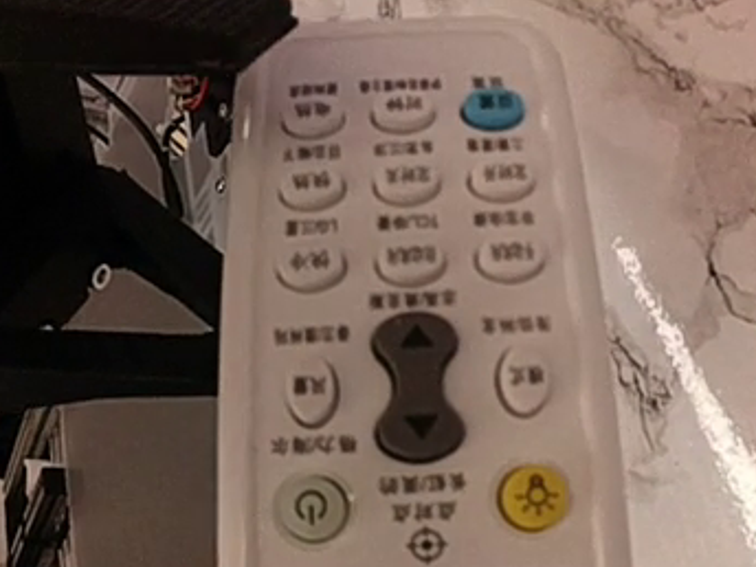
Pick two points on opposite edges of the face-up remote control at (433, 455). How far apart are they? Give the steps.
Physical span: about 4.6 cm
Edges: (223, 463), (619, 449)
Span in pixels = sqrt((619 - 223)^2 + (463 - 449)^2) = 396 px
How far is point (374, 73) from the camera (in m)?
0.103
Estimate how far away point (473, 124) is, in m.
0.100
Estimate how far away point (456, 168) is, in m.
0.097
